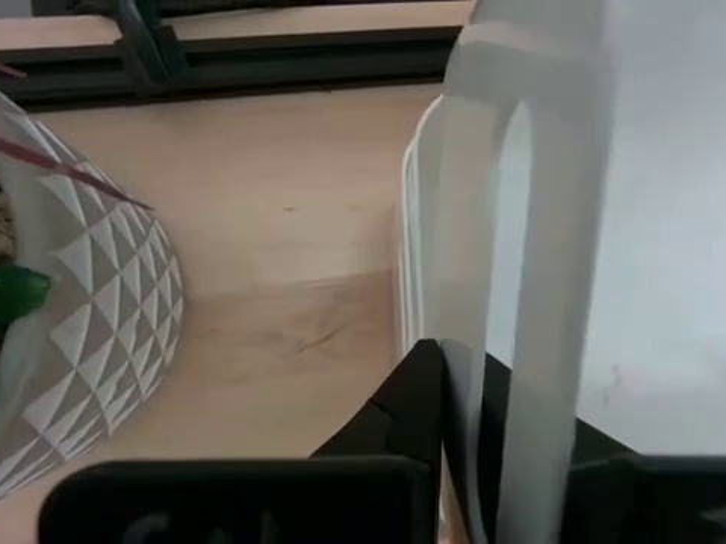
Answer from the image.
- Find the distance between the surface at (121, 401) and the camera. Roughly is fine. Answer in a sentence.
- Judging by eye, the surface at (121, 401) is 175 mm from the camera.
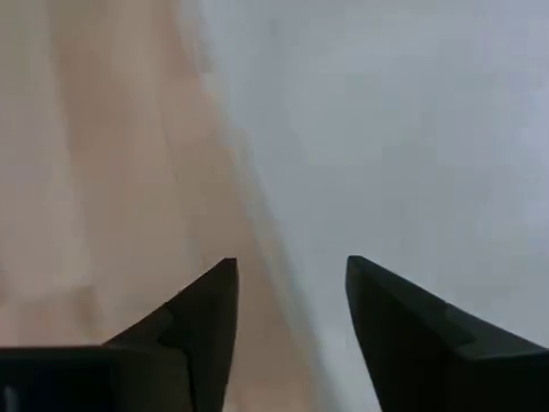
- Find the distance between the surface at (105, 177) and the camera. Roughly is fine. Answer in a sentence.
- Judging by eye, the surface at (105, 177) is 165 mm from the camera.
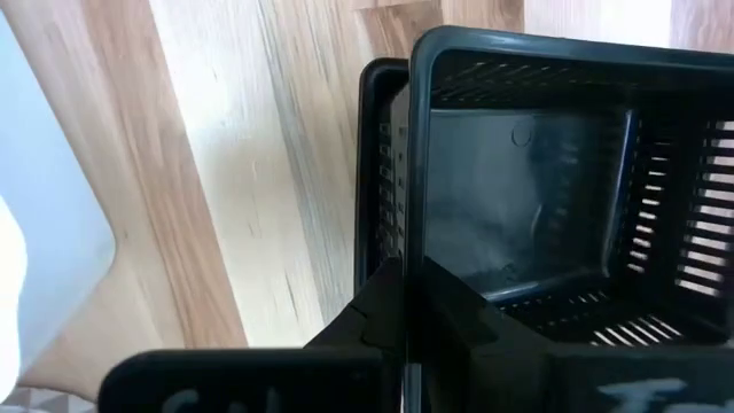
- Find the distance between the surface at (535, 257) and the camera. Roughly is fine. Answer in a sentence.
- Judging by eye, the surface at (535, 257) is 213 mm from the camera.
